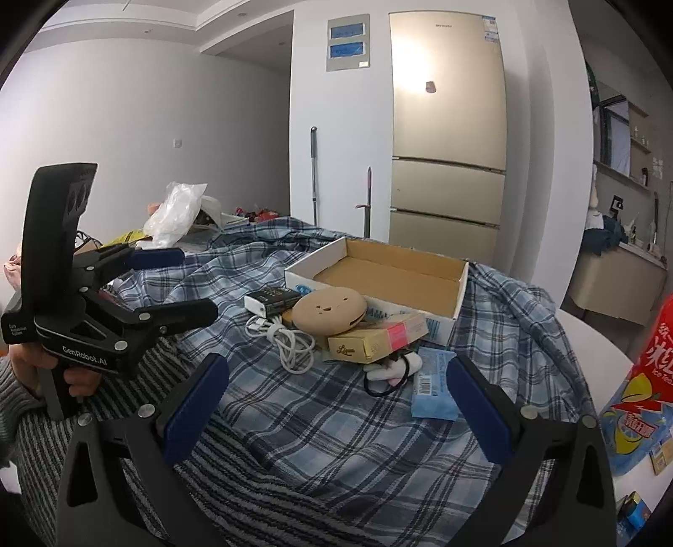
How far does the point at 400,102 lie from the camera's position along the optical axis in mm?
945

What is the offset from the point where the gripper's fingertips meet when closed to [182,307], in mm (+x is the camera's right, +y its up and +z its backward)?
(-93, 20, -7)

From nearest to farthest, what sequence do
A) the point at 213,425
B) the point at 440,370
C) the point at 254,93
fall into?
the point at 213,425 → the point at 440,370 → the point at 254,93

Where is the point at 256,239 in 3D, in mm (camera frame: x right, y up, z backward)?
(-169, 90, -535)

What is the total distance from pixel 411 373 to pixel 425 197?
1.05 meters

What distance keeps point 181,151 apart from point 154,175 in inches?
16.11

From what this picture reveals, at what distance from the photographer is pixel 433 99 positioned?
87.5 cm

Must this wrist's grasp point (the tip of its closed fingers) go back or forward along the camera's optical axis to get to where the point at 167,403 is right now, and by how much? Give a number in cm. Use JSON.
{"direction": "back", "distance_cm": 6.4}

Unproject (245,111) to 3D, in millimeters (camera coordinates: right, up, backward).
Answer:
(-1148, 2179, -2651)

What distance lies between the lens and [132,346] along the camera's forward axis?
95 millimetres

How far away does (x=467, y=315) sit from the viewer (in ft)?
1.13

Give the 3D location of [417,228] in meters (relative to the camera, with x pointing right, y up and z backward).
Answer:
(0.391, 0.250, -1.165)

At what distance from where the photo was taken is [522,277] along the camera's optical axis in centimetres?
121.0

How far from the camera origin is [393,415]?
20.2 cm

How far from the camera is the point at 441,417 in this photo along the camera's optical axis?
18.4 centimetres

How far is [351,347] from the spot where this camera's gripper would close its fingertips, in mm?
98

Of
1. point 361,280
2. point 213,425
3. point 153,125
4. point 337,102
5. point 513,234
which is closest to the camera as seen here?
point 213,425

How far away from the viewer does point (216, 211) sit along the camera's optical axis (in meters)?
0.59

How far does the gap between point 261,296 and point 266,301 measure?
18mm

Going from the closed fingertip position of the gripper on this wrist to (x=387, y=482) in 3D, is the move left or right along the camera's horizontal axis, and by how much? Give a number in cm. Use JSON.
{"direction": "right", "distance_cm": 3.6}

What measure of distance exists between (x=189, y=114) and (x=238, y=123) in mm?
737

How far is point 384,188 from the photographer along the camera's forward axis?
166.5 cm

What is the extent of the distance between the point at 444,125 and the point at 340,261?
2.927 feet

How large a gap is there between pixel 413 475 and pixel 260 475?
10.3 centimetres

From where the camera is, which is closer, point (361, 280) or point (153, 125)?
point (361, 280)

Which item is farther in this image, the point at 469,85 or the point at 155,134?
the point at 155,134

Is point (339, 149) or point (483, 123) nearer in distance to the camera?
point (483, 123)
